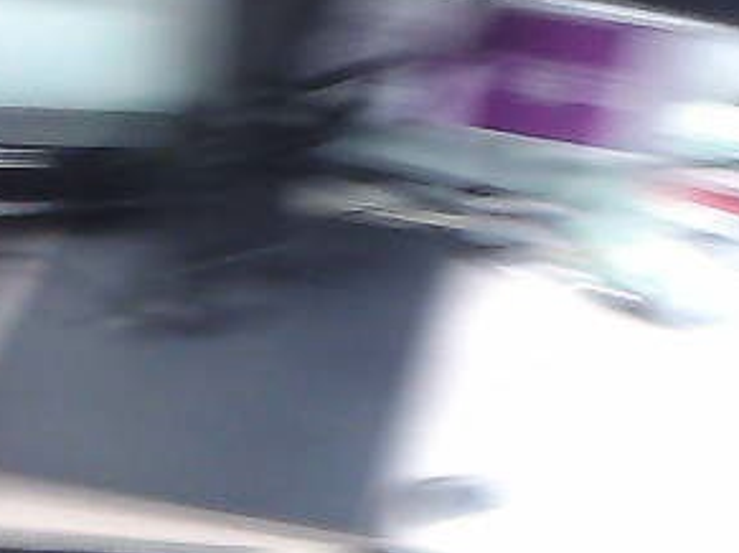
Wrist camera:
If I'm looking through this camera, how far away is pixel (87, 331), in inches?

24

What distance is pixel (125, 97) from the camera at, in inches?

26

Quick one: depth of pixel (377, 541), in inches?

21

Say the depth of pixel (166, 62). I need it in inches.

26

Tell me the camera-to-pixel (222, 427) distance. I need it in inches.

22

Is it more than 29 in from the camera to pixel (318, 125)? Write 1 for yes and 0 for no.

0

